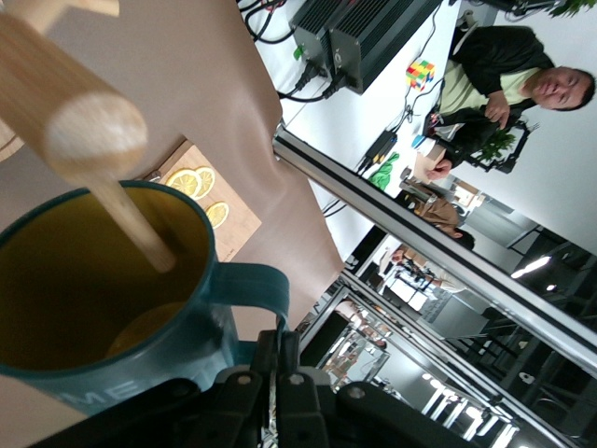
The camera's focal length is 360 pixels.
Out of the surface at (316, 236) and the surface at (298, 423), closest to the camera is the surface at (298, 423).
When the surface at (261, 105) and the surface at (294, 434) are compared by camera distance, the farther is the surface at (261, 105).
A straight line from the surface at (181, 112) to the surface at (187, 292) would be 35.5 cm long.
From the lens, the surface at (181, 112) is about 47.1 cm away.
The surface at (511, 84) is farther from the camera than the surface at (187, 292) by 151.2 cm.
